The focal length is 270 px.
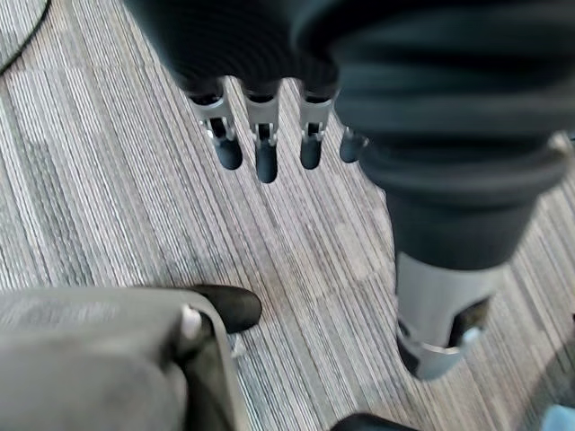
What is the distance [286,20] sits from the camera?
0.054 metres

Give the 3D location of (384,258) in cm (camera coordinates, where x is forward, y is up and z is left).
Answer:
(52.6, -6.9, -16.8)

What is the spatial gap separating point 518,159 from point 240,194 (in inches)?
16.34

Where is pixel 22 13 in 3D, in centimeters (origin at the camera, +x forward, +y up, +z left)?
(36.7, 29.6, 38.9)

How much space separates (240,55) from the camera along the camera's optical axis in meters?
0.067

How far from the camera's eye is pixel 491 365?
0.568m

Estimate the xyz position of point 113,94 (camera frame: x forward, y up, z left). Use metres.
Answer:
(0.393, 0.186, 0.268)

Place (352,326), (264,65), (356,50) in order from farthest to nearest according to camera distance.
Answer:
1. (352,326)
2. (264,65)
3. (356,50)

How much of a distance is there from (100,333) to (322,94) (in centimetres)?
13.0

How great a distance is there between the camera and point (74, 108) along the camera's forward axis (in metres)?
0.368

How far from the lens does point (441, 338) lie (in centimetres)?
6.1

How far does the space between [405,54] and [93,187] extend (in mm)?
424

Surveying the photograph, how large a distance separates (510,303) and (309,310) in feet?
1.762

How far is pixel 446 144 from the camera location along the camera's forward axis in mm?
48

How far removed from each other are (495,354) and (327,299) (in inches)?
16.71

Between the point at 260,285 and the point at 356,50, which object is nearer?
the point at 356,50

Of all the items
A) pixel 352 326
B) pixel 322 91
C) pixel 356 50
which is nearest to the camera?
pixel 356 50

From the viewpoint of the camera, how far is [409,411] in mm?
455

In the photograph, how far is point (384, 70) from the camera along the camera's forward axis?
0.047 m

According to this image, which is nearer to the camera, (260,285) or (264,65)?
(264,65)

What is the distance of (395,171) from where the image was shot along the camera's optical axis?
52mm

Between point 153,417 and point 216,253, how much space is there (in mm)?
331

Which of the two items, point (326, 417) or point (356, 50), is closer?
point (356, 50)
